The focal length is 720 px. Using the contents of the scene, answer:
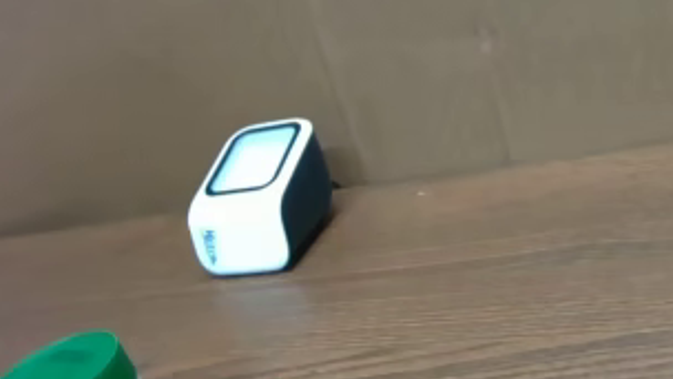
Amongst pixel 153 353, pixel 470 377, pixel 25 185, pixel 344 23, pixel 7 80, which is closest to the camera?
pixel 470 377

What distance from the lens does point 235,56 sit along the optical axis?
710 millimetres

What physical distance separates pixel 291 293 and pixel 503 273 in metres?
0.17

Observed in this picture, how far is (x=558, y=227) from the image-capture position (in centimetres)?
51.1

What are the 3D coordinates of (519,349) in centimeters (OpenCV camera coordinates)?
(10.6, 9.2, 40.3)

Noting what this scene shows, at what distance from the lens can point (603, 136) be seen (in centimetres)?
59.8

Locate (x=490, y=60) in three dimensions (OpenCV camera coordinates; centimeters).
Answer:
(13.4, -11.1, 60.9)

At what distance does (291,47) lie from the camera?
0.68 metres

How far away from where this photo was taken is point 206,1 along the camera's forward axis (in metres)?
0.70

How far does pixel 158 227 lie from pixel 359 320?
0.37 m

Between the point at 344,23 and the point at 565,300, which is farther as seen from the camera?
the point at 344,23

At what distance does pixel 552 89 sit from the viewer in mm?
598

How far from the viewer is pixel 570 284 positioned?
17.41 inches

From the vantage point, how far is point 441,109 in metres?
0.65

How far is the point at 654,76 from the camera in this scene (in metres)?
0.56

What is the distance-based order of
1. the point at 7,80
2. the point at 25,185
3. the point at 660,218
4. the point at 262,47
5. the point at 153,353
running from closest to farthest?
the point at 660,218, the point at 153,353, the point at 262,47, the point at 7,80, the point at 25,185

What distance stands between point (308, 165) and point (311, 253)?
7.7 centimetres

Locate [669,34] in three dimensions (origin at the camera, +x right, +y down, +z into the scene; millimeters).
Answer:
(266, -125, 539)

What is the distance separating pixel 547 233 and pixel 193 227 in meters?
0.29

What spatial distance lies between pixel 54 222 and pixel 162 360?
1.468ft

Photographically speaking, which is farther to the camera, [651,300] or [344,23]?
[344,23]

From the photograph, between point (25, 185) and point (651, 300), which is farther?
point (25, 185)

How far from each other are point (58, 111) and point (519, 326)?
601mm
